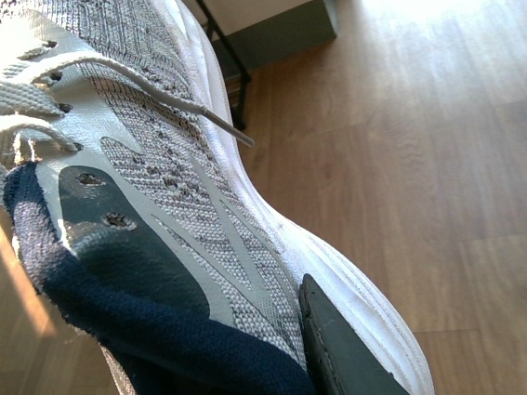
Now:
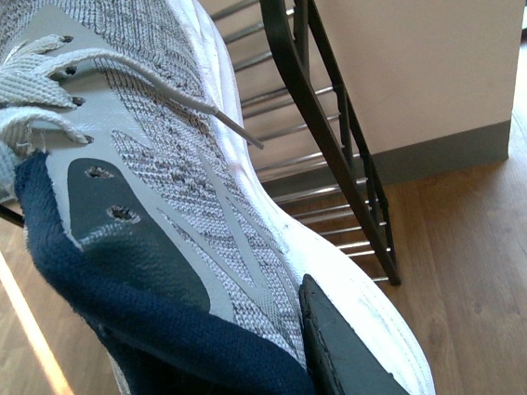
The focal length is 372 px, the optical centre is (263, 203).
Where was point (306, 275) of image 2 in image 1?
on the gripper
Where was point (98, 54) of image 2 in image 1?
moved
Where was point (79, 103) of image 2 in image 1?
moved
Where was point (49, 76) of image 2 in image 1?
moved
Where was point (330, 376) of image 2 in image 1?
on the gripper
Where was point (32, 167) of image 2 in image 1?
on the gripper
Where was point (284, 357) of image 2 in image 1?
on the gripper
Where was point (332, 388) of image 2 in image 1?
on the gripper
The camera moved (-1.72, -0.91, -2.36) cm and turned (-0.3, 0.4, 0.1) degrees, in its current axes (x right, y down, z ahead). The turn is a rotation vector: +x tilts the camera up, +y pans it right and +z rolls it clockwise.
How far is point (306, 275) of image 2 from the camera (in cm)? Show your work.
Match in image 1: it moves with the camera, so can't triangulate
Depth by eye ~ 9.6 cm
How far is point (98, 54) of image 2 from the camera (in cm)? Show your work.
Match in image 1: it moved, so can't triangulate
Depth by eye ~ 9.6 cm
